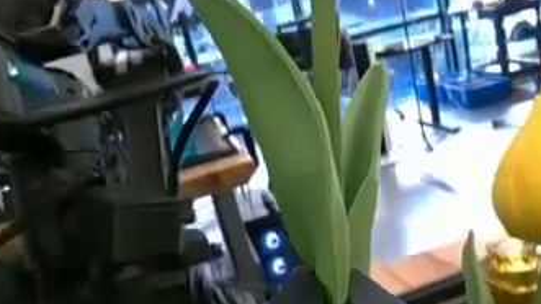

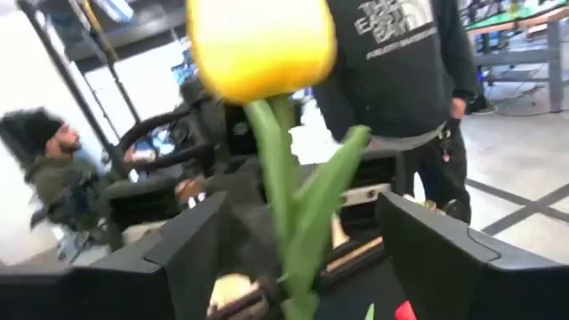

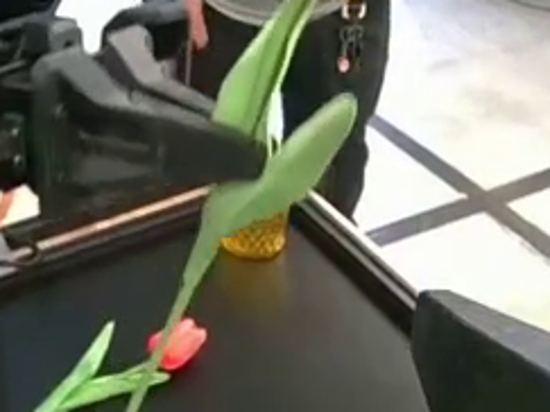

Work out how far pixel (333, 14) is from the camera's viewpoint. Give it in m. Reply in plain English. 1.19 m.
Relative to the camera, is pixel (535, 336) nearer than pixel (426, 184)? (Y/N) Y
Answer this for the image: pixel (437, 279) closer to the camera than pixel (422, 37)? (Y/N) Y
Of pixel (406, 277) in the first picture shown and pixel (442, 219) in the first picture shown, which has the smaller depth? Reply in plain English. It looks like pixel (406, 277) in the first picture shown is nearer.
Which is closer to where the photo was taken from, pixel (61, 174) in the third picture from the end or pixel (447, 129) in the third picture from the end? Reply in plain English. Pixel (61, 174) in the third picture from the end is in front.
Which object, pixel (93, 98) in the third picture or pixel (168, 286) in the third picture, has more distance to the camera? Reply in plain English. Pixel (168, 286) in the third picture, I'd say.
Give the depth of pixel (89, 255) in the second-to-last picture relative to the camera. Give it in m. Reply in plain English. Its depth is about 3.23 m.
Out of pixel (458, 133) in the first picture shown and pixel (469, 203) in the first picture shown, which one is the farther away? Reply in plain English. The more distant is pixel (458, 133) in the first picture shown.
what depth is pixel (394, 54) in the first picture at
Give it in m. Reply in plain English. 4.65 m or so.
